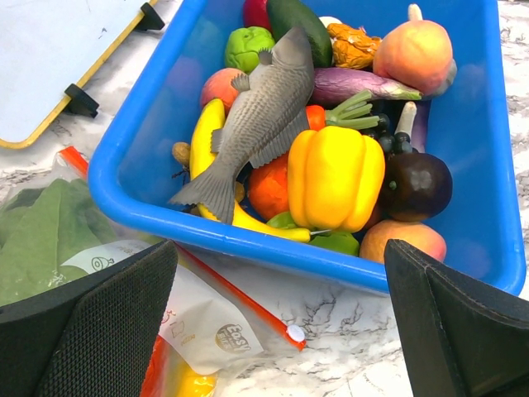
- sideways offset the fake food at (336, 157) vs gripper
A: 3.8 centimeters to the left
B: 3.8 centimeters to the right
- B
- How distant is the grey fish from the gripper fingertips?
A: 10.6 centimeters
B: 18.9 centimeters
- B
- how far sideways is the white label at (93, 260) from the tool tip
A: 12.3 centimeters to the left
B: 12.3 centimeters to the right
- A
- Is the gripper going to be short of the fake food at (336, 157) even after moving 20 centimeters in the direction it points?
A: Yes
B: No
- B
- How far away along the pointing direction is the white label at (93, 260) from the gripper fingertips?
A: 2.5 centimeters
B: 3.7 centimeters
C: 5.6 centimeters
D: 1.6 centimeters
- B
